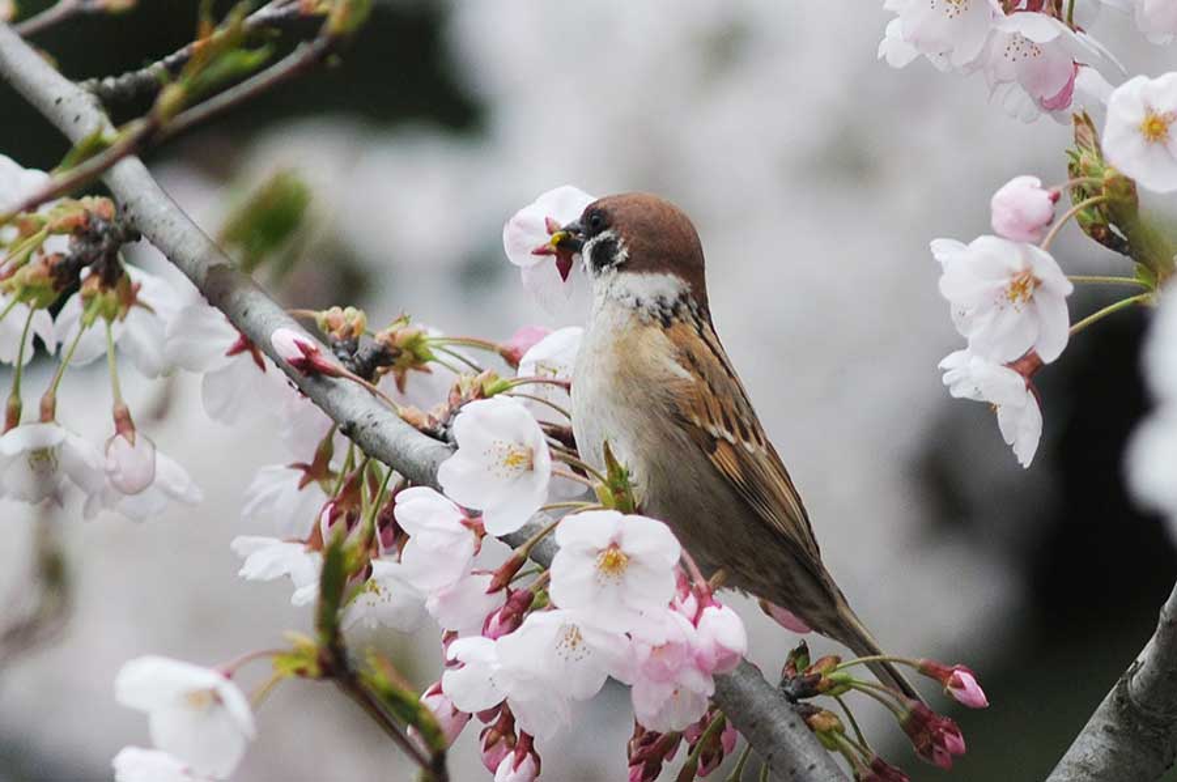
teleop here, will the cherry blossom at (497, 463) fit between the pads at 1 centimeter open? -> no
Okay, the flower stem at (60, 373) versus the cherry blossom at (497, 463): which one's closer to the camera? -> Going with the cherry blossom.
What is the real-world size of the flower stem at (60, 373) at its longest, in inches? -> It measures roughly 1.1 inches.
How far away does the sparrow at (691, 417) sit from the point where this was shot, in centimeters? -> Somewhere near 65.1 centimeters.
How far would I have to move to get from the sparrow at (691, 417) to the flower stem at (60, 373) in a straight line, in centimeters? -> ~16.1 centimeters
